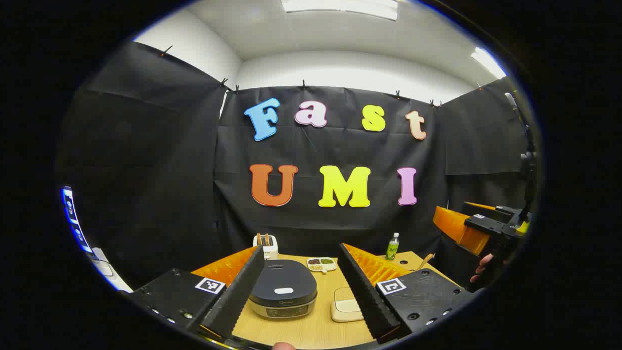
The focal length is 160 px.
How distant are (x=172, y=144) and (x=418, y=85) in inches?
85.96

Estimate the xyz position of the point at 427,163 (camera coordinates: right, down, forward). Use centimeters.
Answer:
(82.8, -9.7, 91.5)

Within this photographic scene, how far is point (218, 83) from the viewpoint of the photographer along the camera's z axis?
2.846 ft

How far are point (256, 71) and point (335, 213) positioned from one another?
1.819 m

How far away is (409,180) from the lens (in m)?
0.930

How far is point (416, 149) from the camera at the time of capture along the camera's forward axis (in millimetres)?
951

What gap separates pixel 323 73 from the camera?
128.4 centimetres

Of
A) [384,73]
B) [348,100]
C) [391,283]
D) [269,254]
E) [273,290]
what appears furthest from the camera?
[384,73]

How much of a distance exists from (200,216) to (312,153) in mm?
843

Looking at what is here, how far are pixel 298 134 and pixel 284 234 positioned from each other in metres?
0.743

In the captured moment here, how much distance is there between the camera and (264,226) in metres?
0.953

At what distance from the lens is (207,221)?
0.826 metres

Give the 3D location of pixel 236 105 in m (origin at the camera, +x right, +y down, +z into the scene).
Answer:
(-0.572, -0.613, 1.027)

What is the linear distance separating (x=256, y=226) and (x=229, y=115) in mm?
926

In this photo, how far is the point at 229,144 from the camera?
980mm

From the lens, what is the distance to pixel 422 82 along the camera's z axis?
117.8cm

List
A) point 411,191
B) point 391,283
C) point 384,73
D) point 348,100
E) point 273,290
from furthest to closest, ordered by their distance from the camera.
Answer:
1. point 384,73
2. point 348,100
3. point 411,191
4. point 273,290
5. point 391,283

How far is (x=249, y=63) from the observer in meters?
1.404

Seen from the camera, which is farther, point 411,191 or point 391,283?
point 411,191

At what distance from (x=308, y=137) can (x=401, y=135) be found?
66.0 cm

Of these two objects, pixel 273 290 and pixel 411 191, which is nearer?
pixel 273 290

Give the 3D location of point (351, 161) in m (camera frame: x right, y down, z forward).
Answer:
(0.263, -0.095, 1.001)

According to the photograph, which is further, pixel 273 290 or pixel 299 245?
pixel 299 245
